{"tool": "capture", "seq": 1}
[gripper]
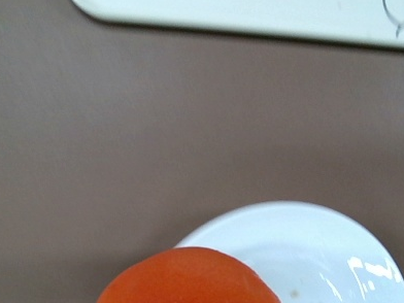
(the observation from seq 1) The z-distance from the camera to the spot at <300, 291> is 11 in.
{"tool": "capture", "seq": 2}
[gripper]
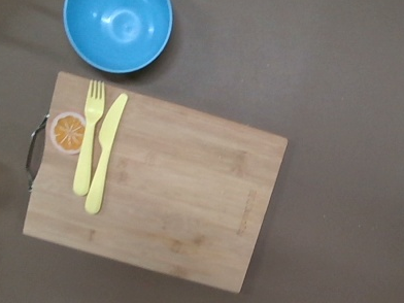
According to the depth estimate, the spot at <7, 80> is 23 in from the camera.
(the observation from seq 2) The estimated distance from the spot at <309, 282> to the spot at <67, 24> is 19 in.
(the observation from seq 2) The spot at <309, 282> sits 23 in from the camera.
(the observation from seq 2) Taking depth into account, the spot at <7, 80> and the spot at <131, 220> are 10 in apart.
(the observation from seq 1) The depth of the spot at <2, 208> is 11 in.
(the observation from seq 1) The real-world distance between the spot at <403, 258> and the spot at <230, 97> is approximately 8 in.
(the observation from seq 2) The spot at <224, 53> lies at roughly 23 in from the camera.
